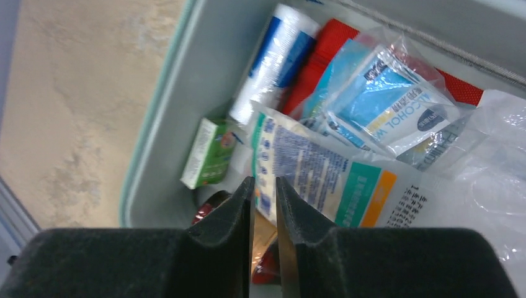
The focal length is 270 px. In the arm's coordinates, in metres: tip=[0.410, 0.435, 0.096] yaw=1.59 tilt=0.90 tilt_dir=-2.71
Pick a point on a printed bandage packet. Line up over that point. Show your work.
Printed bandage packet: pixel (362, 187)
Spot straight below the gripper: (306, 165)
Offset right in the image ≈ 0.050 m
Offset up in the image ≈ -0.002 m
Image right, in the arm's axes = (cos(yaw), sin(yaw)) = (cos(1.59), sin(1.59)) = (-0.019, 1.000)
Image up, in the arm's axes = (-sin(yaw), cos(yaw)) = (-1.000, -0.019)
Move = offset right × image right + offset up × image up = 0.050 × (-0.019, 1.000) + (-0.002) × (-1.000, -0.019) = (0.001, 0.050) m
New position = tip + move = (0.410, 0.435) + (0.001, 0.050) = (0.411, 0.485) m
Distance to move = √(0.001² + 0.050²) = 0.050 m
Already lined up (within 0.02 m)? 0.050 ≥ 0.02, so no
